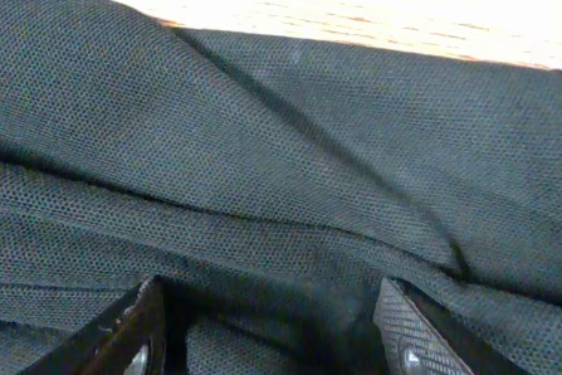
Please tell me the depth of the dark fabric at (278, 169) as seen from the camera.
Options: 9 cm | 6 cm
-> 9 cm
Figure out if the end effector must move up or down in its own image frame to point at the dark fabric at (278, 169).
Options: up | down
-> up
